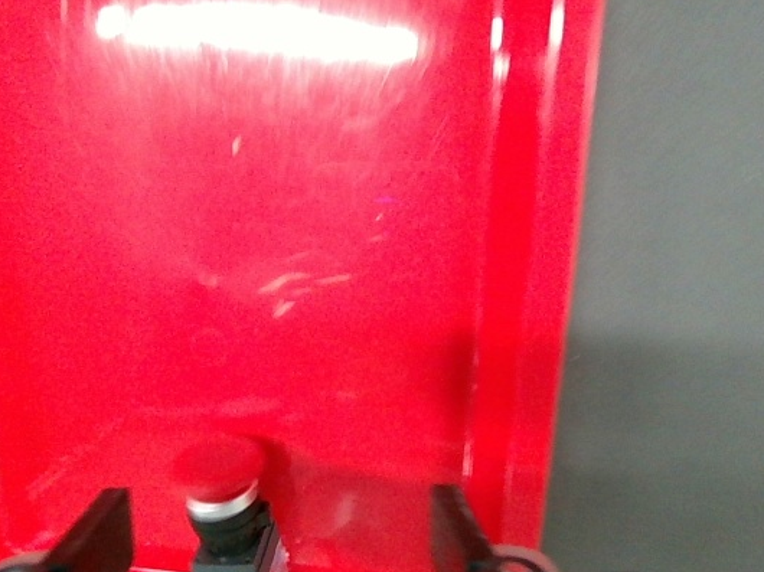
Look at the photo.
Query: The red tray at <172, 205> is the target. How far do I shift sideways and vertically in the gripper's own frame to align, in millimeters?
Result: Left: 48 millimeters; up: 101 millimeters.
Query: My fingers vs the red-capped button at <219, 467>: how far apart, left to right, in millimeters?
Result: Left: 33 millimeters.
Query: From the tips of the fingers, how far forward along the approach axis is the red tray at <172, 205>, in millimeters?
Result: 65 millimeters.
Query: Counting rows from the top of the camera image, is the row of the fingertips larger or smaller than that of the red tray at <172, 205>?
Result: Larger.
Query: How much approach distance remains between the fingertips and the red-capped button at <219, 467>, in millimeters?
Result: 79 millimeters.
